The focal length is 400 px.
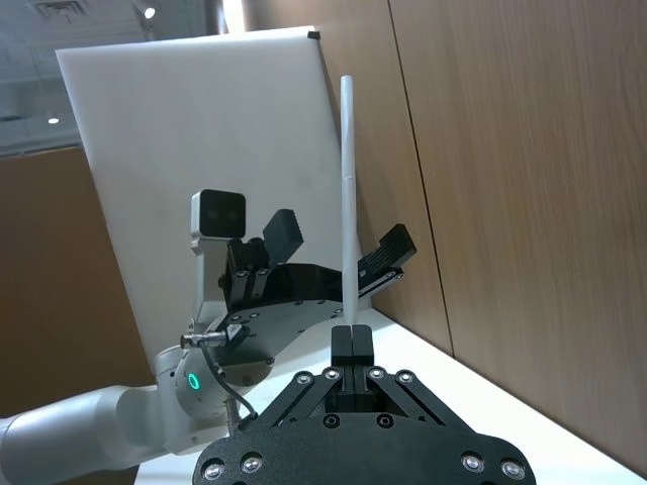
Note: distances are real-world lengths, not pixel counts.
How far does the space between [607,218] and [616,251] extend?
0.029 m

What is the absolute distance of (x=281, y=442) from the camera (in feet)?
0.333

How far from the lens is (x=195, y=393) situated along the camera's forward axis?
0.295 metres

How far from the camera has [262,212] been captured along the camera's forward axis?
89.9 cm

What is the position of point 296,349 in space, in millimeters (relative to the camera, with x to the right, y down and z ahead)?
(-62, 231, 862)

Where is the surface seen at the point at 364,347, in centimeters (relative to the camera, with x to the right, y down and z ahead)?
(1.6, 4.2, 16.1)

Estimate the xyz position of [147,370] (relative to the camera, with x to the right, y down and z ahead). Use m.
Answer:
(-0.403, 0.289, 0.892)

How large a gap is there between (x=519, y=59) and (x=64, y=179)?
2.762 feet

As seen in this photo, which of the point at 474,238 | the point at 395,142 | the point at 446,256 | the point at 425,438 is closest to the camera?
the point at 425,438

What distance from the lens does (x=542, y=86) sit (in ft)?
1.198

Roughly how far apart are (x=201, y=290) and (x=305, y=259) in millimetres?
619

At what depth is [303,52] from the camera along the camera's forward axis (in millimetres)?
871

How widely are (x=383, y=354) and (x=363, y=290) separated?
544mm

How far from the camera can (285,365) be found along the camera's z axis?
79.8 centimetres

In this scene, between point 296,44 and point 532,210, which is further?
point 296,44

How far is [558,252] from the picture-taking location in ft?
1.308

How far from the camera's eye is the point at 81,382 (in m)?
0.861

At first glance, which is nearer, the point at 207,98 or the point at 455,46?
the point at 455,46

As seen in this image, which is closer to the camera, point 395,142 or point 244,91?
point 395,142

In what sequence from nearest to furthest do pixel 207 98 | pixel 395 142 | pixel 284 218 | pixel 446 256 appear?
1. pixel 284 218
2. pixel 446 256
3. pixel 395 142
4. pixel 207 98

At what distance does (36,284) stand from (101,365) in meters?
0.219

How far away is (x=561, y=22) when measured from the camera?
1.083ft

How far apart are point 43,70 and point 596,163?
10.839 feet
